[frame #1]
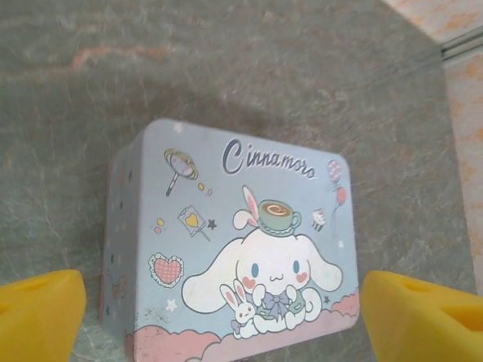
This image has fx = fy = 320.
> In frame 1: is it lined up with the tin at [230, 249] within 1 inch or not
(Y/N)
N
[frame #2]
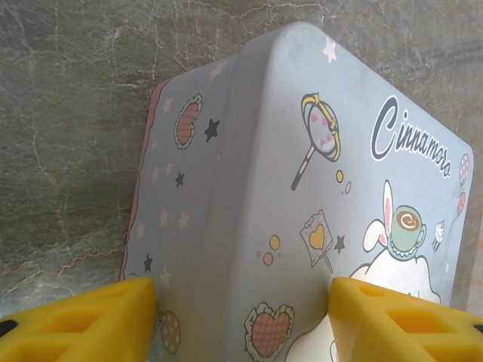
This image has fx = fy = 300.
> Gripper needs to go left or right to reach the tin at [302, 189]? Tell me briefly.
Right, as far as I can tell.
